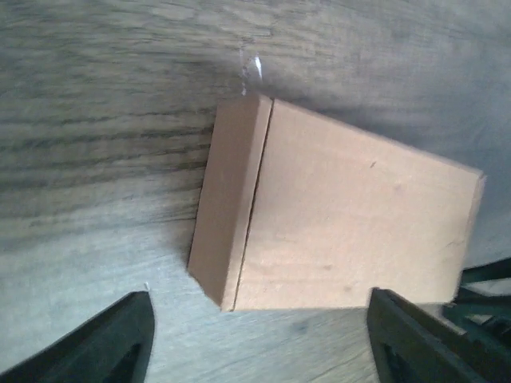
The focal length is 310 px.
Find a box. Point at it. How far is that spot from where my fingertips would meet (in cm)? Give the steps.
Where the fingertips would meet: at (260, 308), depth ~ 9.5 cm
Box: at (322, 211), depth ~ 14.5 cm
Ahead = object depth - fingertip depth = 14.5 - 9.5 = 5.0 cm
Right of the fingertips ~ 2.9 cm
Down from the fingertips ~ -2.7 cm
Total distance = sqrt(ahead**2 + right**2 + down**2) = sqrt(5.0**2 + 2.9**2 + (-2.7)**2) = 6.4 cm
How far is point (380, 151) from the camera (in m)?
0.156
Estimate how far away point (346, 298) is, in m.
0.163
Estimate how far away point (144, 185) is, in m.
0.157
